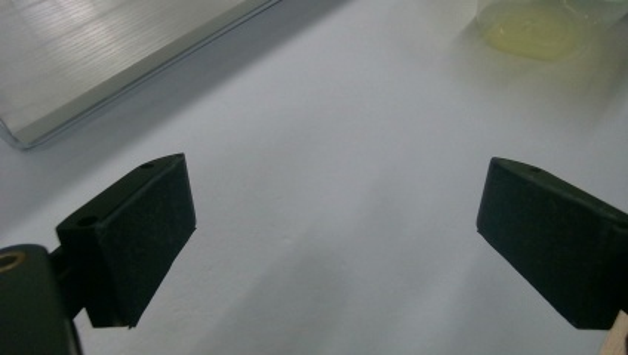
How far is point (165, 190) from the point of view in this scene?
83 mm

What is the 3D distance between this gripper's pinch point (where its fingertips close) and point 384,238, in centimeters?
5.2

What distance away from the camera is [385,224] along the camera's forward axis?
0.505 feet

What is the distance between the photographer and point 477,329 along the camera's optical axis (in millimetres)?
129

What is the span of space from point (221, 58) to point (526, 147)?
198 millimetres

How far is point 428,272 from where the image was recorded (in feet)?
0.464

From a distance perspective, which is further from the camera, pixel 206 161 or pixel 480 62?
pixel 480 62

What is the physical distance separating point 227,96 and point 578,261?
0.613 ft

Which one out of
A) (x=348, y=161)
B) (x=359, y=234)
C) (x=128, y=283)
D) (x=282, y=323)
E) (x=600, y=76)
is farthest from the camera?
(x=600, y=76)

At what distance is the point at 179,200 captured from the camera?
89 mm

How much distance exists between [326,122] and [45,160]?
160 mm

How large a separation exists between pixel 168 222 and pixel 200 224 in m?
0.075

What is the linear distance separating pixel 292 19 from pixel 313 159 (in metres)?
0.130

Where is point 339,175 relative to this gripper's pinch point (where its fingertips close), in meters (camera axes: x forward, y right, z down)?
(0.058, 0.004, -0.003)

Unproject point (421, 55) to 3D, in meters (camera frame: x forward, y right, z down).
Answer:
(0.219, 0.073, -0.084)

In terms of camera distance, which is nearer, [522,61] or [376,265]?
[376,265]

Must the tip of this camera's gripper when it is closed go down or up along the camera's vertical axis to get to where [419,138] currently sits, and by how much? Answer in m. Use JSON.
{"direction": "up", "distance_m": 0.024}

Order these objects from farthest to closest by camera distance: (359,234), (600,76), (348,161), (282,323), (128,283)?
(600,76) > (348,161) > (359,234) > (282,323) > (128,283)

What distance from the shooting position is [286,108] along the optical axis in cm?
19.5

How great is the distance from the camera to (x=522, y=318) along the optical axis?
131 millimetres

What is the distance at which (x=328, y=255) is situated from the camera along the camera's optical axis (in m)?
0.147

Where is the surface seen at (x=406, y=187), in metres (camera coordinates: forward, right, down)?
(0.165, 0.047, 0.005)

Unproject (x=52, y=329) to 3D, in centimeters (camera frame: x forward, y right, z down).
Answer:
(4.5, -3.7, 2.2)

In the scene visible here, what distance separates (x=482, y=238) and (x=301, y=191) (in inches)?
3.50

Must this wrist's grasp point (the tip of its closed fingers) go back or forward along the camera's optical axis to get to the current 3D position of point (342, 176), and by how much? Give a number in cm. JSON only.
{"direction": "forward", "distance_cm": 5.7}

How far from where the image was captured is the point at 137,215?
71 mm

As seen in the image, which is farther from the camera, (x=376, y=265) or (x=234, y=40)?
(x=234, y=40)
